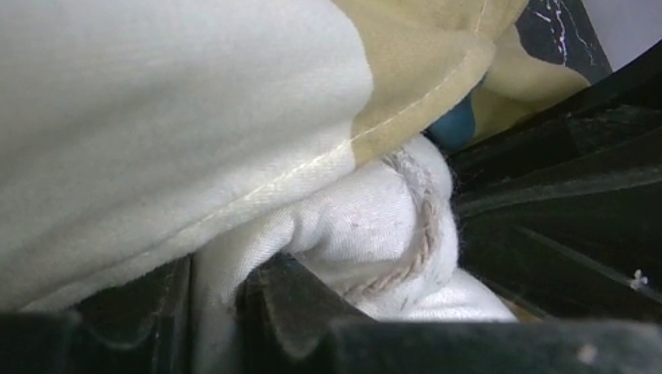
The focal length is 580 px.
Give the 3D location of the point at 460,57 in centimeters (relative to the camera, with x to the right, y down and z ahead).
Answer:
(2.5, -2.6, 12.0)

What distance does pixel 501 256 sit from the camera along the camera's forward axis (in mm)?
176

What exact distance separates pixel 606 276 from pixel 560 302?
0.56 inches

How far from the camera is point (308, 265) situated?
10.9 cm

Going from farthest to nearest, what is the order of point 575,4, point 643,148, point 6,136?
1. point 575,4
2. point 643,148
3. point 6,136

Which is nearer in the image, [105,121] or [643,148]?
[105,121]

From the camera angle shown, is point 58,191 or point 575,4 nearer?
point 58,191

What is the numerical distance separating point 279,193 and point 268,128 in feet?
0.04

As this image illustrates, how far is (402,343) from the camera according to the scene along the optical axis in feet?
0.11

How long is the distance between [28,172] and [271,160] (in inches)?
1.54

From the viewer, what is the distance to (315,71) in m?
0.10

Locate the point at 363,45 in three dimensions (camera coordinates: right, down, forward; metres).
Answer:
(0.006, -0.025, 0.105)

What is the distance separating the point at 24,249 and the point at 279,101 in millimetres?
46

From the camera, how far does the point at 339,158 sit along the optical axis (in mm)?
105

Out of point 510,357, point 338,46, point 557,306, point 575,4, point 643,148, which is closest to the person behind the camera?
point 510,357

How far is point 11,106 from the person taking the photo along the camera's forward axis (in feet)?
0.24

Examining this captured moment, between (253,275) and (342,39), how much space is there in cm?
4.3

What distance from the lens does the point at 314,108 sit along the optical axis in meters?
0.10

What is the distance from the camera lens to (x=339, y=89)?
0.332 feet

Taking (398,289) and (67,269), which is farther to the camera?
(398,289)

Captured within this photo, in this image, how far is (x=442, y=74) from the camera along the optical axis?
11.5 cm

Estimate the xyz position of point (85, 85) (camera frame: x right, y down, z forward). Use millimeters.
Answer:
(-35, -14, 78)

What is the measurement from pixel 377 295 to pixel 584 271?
0.08 metres
